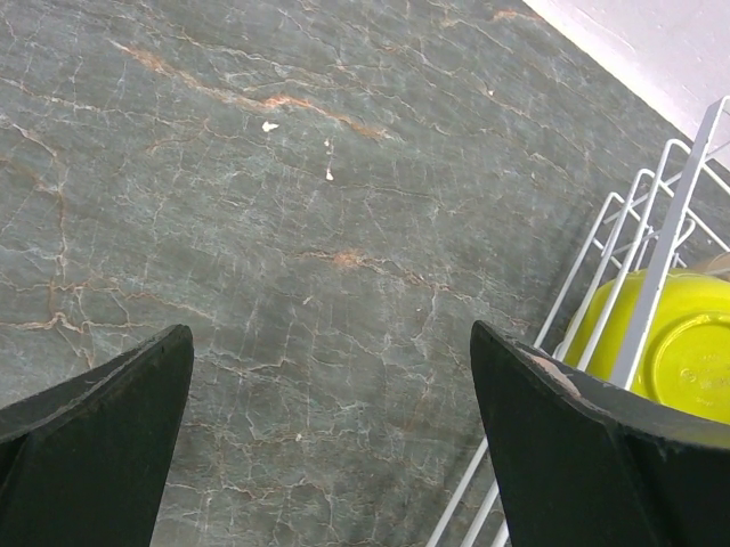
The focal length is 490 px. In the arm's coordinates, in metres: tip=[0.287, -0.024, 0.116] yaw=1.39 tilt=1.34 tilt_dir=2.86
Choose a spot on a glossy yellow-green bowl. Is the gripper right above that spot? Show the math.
Glossy yellow-green bowl: pixel (726, 361)
Going straight down, the gripper lands at: (245, 400)
Gap right in the picture ≈ 0.197 m
Gap up in the picture ≈ 0.011 m
Picture right, in the arm's axes = (cos(yaw), sin(yaw)) = (cos(1.39), sin(1.39)) = (0.180, 0.984)
Picture up, in the arm's axes = (-sin(yaw), cos(yaw)) = (-0.984, 0.180)
Move = gap right · picture right + gap up · picture up = 0.197 · (0.180, 0.984) + 0.011 · (-0.984, 0.180) = (0.025, 0.196) m
Target = tip + move = (0.287, -0.024) + (0.025, 0.196) = (0.312, 0.172) m
Distance to move = √(0.025² + 0.196²) = 0.198 m
Lined up (within 0.02 m)? 0.198 ≥ 0.02, so no
